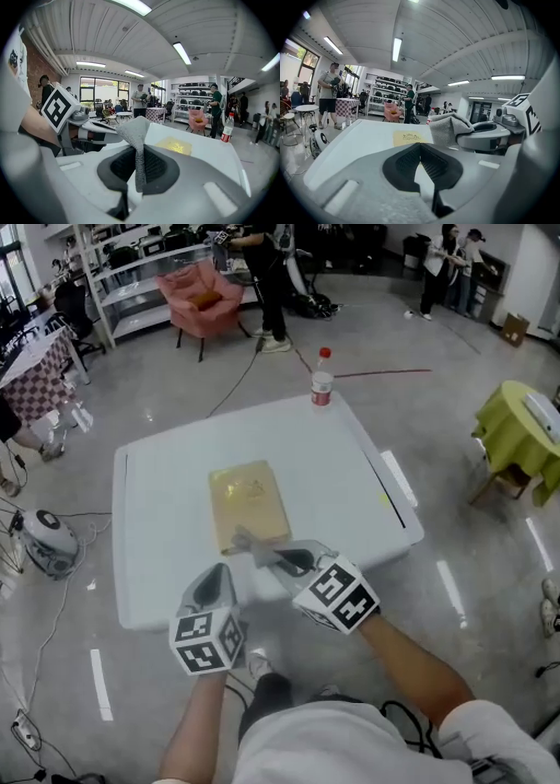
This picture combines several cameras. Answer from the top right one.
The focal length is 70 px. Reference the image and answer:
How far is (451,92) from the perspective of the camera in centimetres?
553.3

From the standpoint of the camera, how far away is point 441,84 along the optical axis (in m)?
4.860

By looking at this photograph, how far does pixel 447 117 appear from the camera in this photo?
12.6cm

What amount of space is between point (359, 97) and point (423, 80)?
4.002m

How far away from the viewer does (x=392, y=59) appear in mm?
2531

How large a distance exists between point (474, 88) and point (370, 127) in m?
5.636

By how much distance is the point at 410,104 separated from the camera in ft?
8.099

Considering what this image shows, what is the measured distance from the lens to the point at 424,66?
9.911ft

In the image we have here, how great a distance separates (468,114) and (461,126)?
767.2cm

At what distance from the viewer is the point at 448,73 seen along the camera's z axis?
10.238 ft

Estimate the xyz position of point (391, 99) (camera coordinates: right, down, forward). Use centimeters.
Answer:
(-153.2, -59.1, 329.1)

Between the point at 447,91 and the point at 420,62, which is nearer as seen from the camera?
the point at 420,62

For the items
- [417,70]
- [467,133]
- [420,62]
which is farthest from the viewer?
[417,70]

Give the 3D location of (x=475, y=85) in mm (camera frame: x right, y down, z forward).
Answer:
(3515, -1579, 3343)

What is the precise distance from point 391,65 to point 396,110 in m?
2.588

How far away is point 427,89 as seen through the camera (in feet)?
20.822

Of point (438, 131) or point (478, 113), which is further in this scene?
point (478, 113)

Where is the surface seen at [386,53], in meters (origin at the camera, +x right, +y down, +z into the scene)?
(-1.454, -2.487, 2.153)

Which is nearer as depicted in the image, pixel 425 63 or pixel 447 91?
pixel 425 63

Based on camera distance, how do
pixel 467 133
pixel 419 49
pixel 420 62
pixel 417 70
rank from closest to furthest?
pixel 467 133 < pixel 419 49 < pixel 420 62 < pixel 417 70

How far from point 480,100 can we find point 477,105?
0.521 m

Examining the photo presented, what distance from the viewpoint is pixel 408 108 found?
8.212 ft

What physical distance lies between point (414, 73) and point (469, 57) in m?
3.196
